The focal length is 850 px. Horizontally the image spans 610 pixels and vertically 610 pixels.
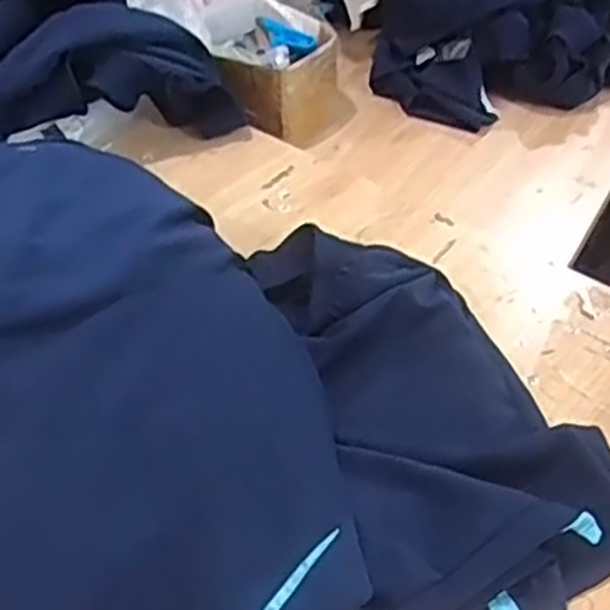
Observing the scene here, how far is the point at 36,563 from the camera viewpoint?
43.5cm

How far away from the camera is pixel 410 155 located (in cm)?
94.2

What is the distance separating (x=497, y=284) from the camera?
0.757 meters

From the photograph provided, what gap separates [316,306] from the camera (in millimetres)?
687

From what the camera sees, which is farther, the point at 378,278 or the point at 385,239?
the point at 385,239

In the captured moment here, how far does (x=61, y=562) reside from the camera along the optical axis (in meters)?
0.439

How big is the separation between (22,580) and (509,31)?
32.24 inches

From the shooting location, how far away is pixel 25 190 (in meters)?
0.559

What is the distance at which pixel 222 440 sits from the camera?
473 millimetres

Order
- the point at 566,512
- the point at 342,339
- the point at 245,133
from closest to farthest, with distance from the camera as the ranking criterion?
the point at 566,512 < the point at 342,339 < the point at 245,133

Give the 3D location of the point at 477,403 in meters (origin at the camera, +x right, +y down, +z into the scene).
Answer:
(0.129, 0.073, 0.624)

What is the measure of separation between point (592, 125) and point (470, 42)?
17.4cm

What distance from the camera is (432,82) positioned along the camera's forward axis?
1010 millimetres

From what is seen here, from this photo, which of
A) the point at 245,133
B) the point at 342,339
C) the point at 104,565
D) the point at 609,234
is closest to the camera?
the point at 104,565

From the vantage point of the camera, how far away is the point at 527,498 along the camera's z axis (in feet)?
1.752

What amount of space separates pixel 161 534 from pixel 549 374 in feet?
1.183

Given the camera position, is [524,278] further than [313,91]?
No

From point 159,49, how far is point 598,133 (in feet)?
1.662

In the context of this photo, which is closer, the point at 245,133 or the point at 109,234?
the point at 109,234

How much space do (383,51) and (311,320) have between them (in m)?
0.473

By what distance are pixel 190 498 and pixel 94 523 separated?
0.052 meters

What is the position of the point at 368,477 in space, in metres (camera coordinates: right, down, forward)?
(0.043, 0.117, 0.564)

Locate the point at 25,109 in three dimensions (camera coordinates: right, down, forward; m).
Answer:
(-0.255, -0.177, 0.801)
